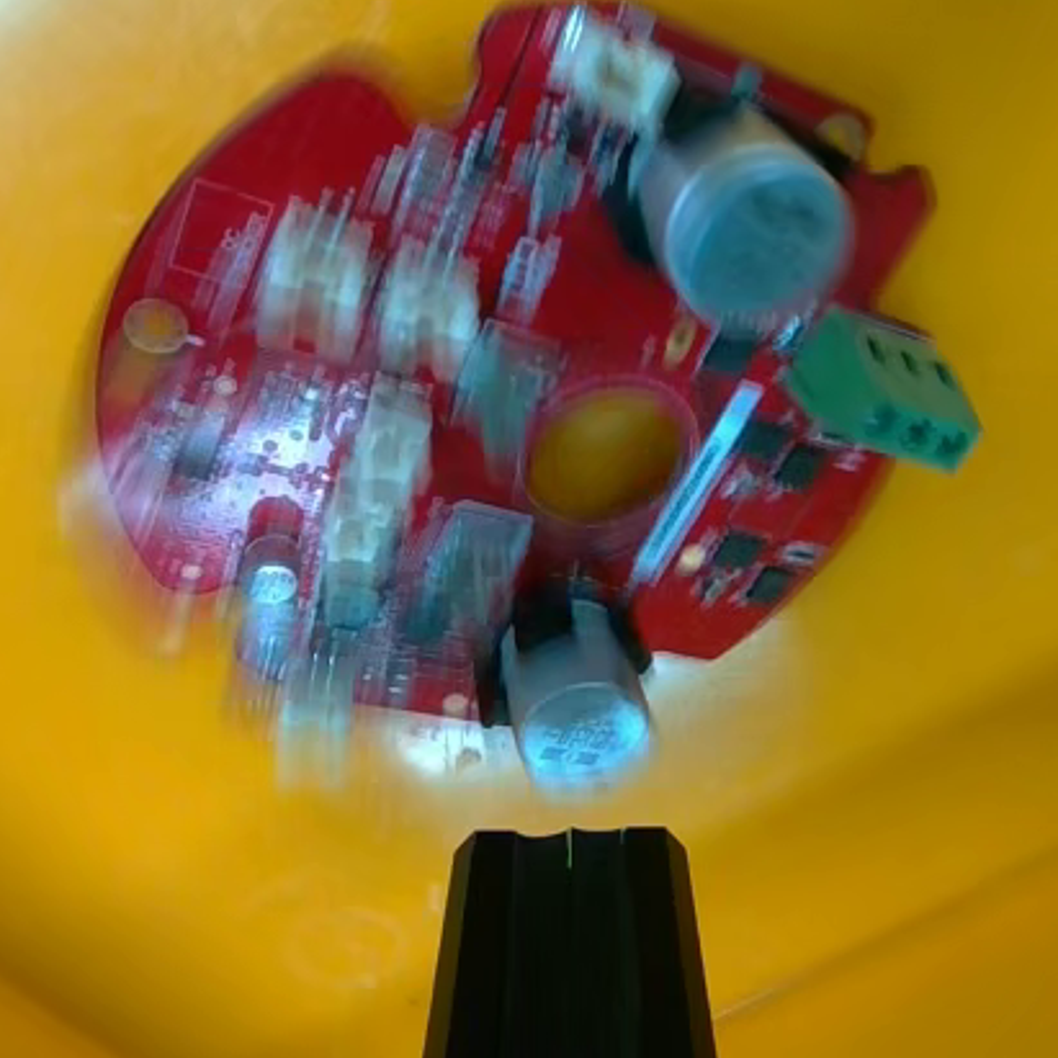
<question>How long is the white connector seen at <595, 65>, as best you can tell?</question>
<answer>1.2 cm</answer>
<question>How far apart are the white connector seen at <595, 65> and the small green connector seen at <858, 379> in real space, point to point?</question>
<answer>4.3 cm</answer>
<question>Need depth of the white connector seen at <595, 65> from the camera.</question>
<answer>9.9 cm</answer>
